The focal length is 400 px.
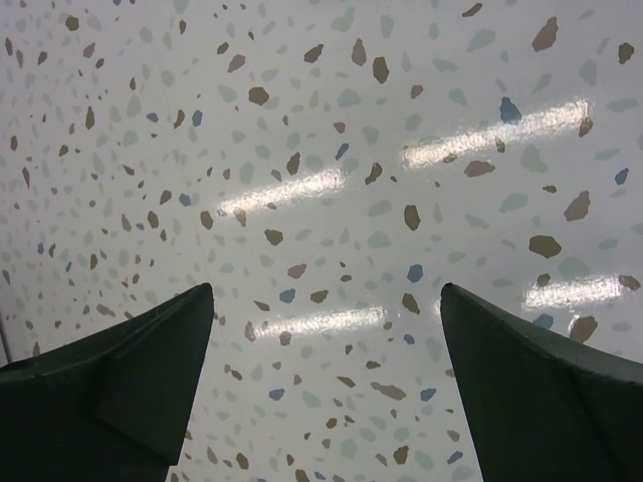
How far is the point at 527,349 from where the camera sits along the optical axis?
0.09 metres

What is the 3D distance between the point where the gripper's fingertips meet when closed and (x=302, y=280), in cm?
21.4

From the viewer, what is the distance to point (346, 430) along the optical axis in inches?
14.41

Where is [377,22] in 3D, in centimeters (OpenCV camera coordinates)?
(3.7, -17.6, 30.6)

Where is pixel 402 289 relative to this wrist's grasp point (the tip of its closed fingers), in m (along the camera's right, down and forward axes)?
(0.062, 0.017, 0.178)

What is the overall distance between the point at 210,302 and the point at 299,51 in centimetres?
26.4

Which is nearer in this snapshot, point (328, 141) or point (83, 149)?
point (328, 141)

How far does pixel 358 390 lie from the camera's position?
0.35m

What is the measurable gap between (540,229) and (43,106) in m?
0.54

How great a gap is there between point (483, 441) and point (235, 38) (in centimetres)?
36.8

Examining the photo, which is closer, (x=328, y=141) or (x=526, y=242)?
(x=526, y=242)

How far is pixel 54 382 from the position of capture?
6.4 centimetres

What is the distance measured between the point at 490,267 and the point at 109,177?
1.322ft

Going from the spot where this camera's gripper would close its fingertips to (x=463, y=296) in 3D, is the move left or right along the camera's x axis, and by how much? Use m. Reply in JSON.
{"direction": "right", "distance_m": 0.045}

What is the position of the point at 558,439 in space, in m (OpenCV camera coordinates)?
(0.043, 0.036, 0.073)

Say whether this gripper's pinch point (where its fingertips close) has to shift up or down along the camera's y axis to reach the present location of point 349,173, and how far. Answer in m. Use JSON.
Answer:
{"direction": "up", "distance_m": 0.080}

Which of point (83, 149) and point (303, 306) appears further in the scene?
point (83, 149)

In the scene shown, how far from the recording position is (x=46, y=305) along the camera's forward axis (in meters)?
0.51

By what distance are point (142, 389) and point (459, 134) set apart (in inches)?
10.78

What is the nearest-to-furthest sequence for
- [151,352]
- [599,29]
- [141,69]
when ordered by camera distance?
[151,352] < [599,29] < [141,69]

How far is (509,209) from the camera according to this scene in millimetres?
289

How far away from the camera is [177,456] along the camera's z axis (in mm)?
115

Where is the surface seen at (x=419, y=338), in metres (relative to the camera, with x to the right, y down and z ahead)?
(0.075, 0.076, 0.328)

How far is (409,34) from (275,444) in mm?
393

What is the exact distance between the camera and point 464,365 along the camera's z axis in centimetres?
12.4

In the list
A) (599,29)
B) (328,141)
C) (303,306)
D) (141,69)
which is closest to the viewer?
(599,29)

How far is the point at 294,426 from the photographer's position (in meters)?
0.39
